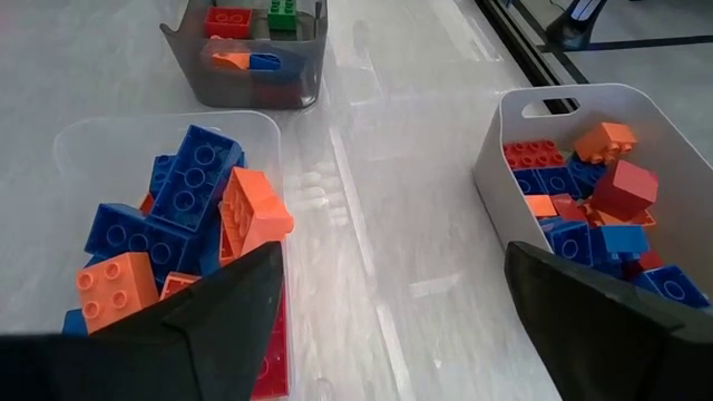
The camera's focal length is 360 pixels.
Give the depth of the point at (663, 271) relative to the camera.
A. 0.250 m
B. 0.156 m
A
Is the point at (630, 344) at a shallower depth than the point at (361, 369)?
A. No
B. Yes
B
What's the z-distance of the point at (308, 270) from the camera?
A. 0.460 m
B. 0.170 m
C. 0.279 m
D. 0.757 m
C
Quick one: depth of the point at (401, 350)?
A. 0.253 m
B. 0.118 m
A
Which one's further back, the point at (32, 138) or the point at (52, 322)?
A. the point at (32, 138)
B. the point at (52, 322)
A
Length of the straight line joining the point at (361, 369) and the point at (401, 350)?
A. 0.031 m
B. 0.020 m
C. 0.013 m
A
